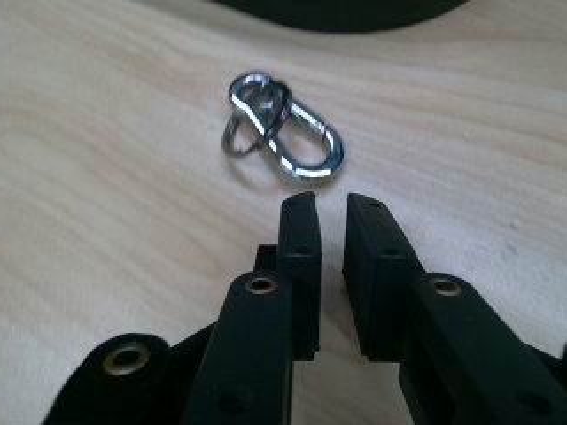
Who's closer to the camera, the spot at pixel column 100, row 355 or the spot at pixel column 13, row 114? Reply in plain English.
Closer: the spot at pixel column 100, row 355
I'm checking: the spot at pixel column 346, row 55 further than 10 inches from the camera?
No.
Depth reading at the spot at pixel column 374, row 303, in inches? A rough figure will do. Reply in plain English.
3 inches or so.
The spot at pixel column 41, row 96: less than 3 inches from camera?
No.
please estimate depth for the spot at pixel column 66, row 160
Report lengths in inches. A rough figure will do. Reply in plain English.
5 inches or so.
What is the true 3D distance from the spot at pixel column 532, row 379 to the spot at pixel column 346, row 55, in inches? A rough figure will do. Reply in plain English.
approx 5 inches
